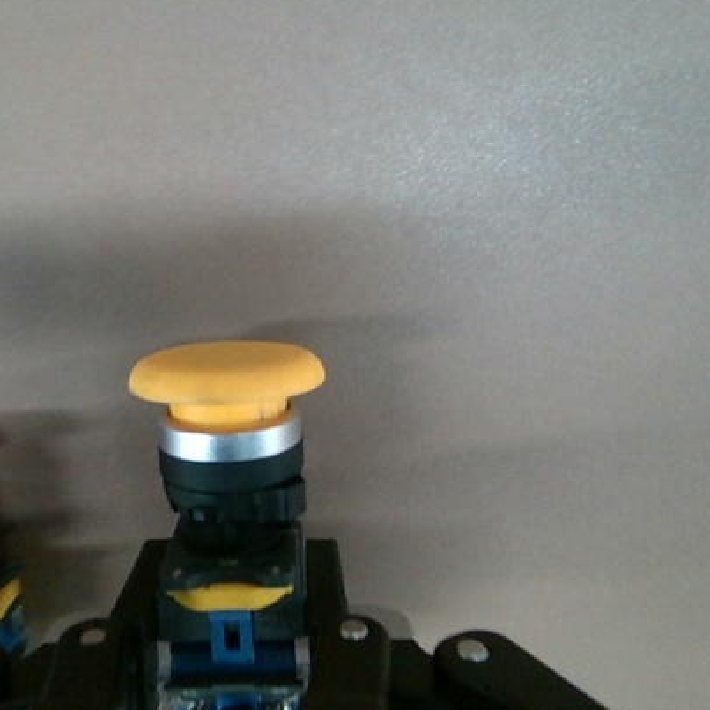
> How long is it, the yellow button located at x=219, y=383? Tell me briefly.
Best guess, 39 millimetres.
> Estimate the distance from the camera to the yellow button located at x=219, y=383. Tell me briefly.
The yellow button located at x=219, y=383 sits about 131 millimetres away.
